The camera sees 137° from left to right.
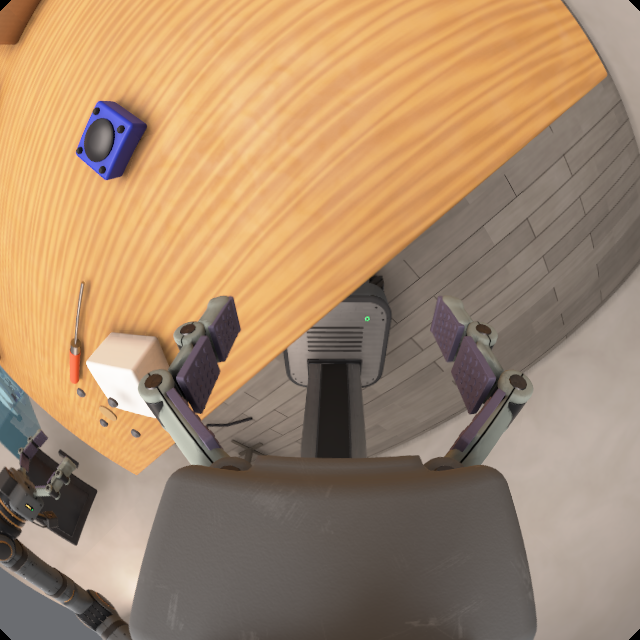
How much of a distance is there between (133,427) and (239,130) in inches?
30.84

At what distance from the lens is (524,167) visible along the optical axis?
2.535 feet

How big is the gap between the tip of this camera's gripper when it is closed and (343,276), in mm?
193

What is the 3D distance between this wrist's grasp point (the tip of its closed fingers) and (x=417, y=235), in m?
0.207

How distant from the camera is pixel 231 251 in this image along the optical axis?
0.311 metres

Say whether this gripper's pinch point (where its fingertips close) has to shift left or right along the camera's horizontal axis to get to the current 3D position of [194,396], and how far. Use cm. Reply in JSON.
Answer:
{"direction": "left", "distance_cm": 5.7}

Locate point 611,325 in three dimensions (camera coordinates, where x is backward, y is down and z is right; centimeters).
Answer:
(-98.4, 3.5, 187.1)

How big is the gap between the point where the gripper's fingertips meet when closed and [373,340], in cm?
88.7

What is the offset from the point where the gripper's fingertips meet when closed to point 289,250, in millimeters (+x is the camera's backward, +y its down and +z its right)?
(-169, -78, -44)

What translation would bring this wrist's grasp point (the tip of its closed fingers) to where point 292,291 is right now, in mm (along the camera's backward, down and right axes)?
(-200, -32, -43)

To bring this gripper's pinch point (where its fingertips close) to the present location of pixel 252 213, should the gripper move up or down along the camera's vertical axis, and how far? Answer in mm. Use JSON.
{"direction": "up", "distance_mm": 117}

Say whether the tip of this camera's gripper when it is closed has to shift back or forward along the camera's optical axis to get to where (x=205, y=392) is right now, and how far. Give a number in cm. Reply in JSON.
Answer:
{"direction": "back", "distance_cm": 3.7}

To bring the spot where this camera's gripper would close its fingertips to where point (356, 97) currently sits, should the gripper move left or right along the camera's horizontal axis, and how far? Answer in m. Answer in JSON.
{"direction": "right", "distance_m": 0.029}

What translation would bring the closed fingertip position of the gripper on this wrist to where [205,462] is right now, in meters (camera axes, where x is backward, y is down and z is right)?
(0.073, 0.046, -0.042)

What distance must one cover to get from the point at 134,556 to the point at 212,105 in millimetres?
2680

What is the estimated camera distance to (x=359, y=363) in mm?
1047

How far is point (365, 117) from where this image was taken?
0.218 meters

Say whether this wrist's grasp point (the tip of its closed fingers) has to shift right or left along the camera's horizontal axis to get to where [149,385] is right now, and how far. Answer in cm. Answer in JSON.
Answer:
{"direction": "left", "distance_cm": 7.0}

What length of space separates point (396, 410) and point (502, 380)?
1.717m

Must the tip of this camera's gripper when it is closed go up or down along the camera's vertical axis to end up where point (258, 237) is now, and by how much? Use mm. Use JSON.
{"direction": "up", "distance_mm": 93}
